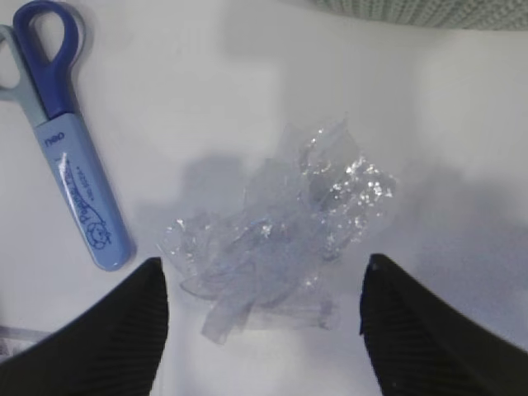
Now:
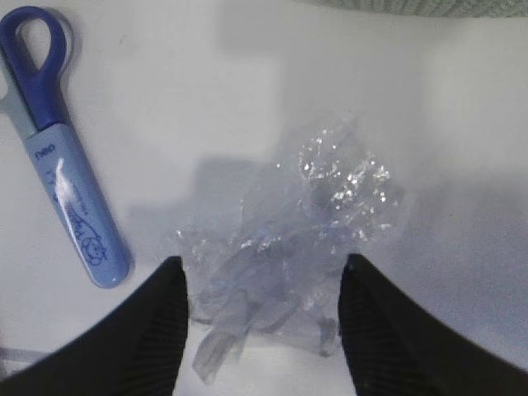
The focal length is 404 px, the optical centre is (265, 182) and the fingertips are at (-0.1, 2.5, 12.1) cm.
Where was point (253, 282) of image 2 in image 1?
[255, 262]
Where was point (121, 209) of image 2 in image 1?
[126, 197]
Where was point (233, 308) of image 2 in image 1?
[236, 285]
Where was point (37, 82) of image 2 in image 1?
[49, 72]
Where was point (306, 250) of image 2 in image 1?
[305, 235]
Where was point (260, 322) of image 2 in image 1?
[262, 298]
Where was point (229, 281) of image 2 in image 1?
[233, 261]
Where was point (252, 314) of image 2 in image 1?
[253, 293]
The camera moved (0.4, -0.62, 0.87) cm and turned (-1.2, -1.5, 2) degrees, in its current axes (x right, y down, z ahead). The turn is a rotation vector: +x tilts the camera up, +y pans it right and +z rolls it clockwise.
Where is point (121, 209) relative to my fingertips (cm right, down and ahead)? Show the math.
In image 1: (126, 197)
Lens distortion: small
Without the rotation = (126, 197) rotated by (1.2, 1.5, -2) degrees = (138, 193)
Shift in x = 138 - 121 = 17 px
Pixels from centre = 138 - 265 = -127 px
Depth = (focal length × move right - pixels from centre × move ahead) / shift = (404 × 0.4 - (-127) × 0.87) / 17 = (161.6 - (-110.49)) / 17 = 272.09 / 17 = 16.0 cm
Right of the camera = (x - centre x) × depth / focal length = (121 - 265) × 16.0 / 404 = -5.7 cm
Down from the camera = (y - centre y) × depth / focal length = (209 - 182) × 16.0 / 404 = 1.1 cm
From the fingertips = (right, down, depth) - fingertips = (-5.7, 1.1, 16.0) - (-0.1, 2.5, 12.1) = (-5.6, -1.4, 3.9) cm
Between the fingers? no
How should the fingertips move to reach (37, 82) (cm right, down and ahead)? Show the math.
In image 1: (49, 72)
Lens distortion: small
Without the rotation = (49, 72) rotated by (1.2, 1.5, -2) degrees = (57, 72)
Shift in x = 57 - 37 = 20 px
Pixels from centre = 57 - 265 = -208 px
Depth = (focal length × move right - pixels from centre × move ahead) / shift = (404 × 0.4 - (-208) × 0.87) / 20 = (161.6 - (-180.96)) / 20 = 342.56 / 20 = 17.1 cm
Right of the camera ≈ -9.5 cm
Down from the camera ≈ -4.2 cm
From the fingertips = (right, down, depth) - fingertips = (-9.5, -4.2, 17.1) - (-0.1, 2.5, 12.1) = (-9.4, -6.7, 5.0) cm
Between the fingers? no
